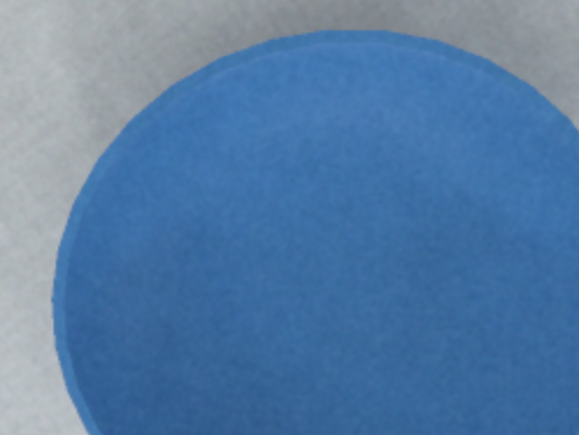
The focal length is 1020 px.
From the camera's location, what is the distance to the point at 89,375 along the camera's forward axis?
266mm

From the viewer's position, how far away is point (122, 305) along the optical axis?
0.903ft

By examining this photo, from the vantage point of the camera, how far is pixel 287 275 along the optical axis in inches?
11.35

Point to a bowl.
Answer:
[345, 296]

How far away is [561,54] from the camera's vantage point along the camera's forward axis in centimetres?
27.3

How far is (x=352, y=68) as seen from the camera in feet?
0.832

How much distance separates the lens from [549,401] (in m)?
0.280

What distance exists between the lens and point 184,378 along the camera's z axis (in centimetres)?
29.0

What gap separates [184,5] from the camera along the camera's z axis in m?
0.266
